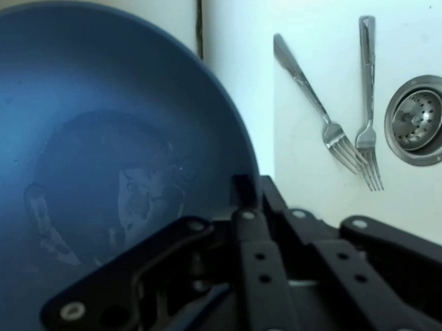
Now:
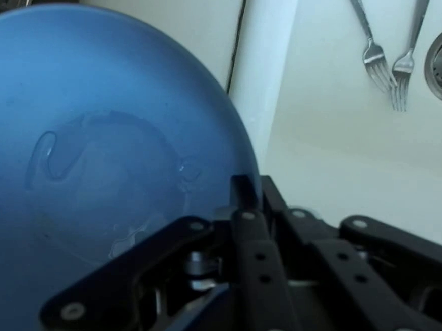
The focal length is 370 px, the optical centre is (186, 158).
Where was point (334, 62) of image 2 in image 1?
[295, 150]
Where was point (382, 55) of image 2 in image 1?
[342, 134]
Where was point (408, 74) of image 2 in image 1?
[373, 147]
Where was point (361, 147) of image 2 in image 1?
hidden
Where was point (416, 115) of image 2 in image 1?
[391, 187]
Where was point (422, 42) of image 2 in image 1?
[377, 108]
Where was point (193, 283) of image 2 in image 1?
moved
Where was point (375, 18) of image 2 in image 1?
[326, 95]
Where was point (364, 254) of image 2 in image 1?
on the gripper
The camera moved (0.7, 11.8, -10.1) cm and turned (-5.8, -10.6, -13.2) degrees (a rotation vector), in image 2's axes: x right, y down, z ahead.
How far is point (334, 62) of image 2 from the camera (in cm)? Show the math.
In image 1: (295, 150)
Lens distortion: small
Corrected for the turn = (295, 150) rotated by (5.8, 10.6, 13.2) degrees = (378, 146)
Disparity in y = 146 - 62 = 84 px
Pixels from centre = 146 - 158 = -12 px
Depth = (focal length × move down - pixels from centre × move ahead) / disparity = (370 × 11.8 - (-12) × (-10.1)) / 84 = (4366 - 121.2) / 84 = 4244.8 / 84 = 50.5 cm
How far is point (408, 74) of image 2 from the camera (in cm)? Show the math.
In image 1: (373, 147)
Lens distortion: small
Corrected for the turn = (373, 147) rotated by (5.8, 10.6, 13.2) degrees = (471, 163)
Disparity in y = 163 - 74 = 89 px
Pixels from centre = 163 - 158 = 5 px
Depth = (focal length × move down - pixels from centre × move ahead) / disparity = (370 × 11.8 - 5 × (-10.1)) / 89 = (4366 - (-50.5)) / 89 = 4416.5 / 89 = 49.6 cm
